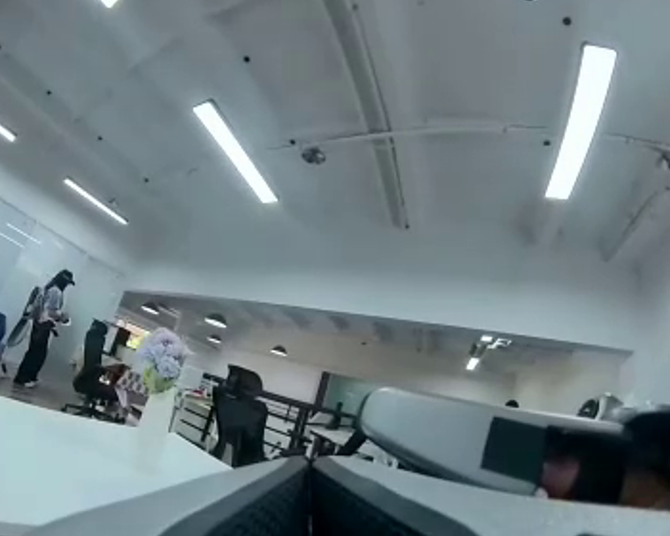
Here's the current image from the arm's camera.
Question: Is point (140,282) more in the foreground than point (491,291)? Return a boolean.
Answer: False

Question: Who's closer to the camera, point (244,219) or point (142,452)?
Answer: point (142,452)

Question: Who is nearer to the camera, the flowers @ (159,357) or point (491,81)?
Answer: flowers @ (159,357)

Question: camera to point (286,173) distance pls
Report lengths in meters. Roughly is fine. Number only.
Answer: 3.8

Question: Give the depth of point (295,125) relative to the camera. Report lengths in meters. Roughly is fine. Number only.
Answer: 3.1

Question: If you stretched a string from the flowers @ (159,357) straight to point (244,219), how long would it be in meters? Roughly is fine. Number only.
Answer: 4.8

